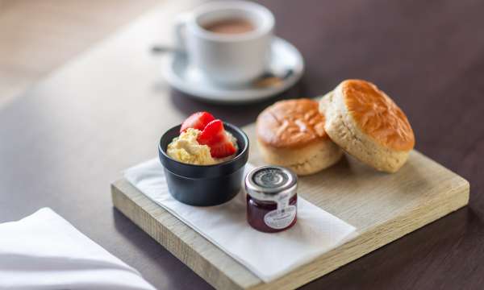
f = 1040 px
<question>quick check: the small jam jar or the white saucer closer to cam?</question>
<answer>the small jam jar</answer>
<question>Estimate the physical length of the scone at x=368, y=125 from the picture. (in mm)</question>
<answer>around 88 mm</answer>
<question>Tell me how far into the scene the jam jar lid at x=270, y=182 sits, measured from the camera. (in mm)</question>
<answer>around 835 mm</answer>
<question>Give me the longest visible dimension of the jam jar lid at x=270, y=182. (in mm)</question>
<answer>around 41 mm</answer>
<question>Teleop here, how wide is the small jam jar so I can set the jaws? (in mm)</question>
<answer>around 40 mm</answer>
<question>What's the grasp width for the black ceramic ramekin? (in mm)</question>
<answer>around 70 mm</answer>
